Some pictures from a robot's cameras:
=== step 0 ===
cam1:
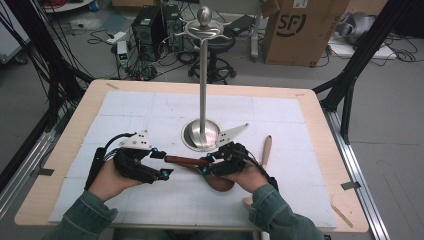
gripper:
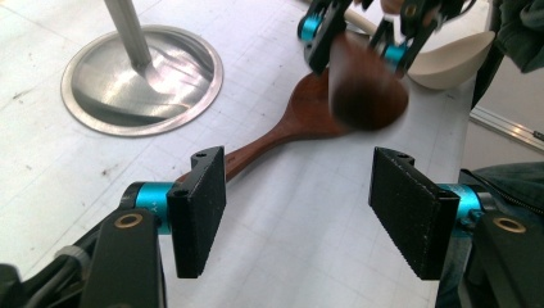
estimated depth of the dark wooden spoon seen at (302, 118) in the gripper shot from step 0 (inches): 9.7
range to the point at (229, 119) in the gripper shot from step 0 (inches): 10.1
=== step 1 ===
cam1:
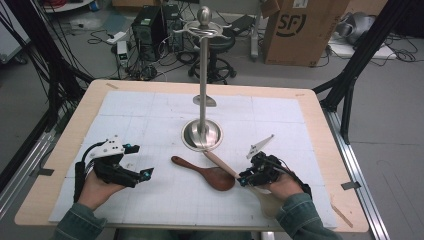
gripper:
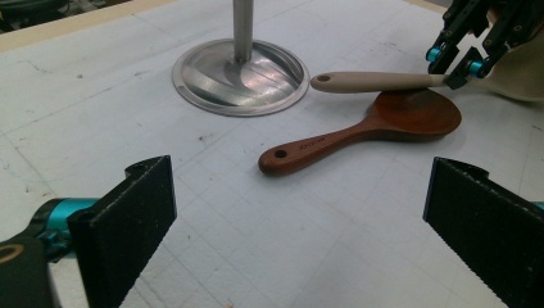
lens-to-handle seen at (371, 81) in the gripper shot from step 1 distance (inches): 10.7
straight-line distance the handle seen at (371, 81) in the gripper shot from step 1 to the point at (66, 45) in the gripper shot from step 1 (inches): 13.3
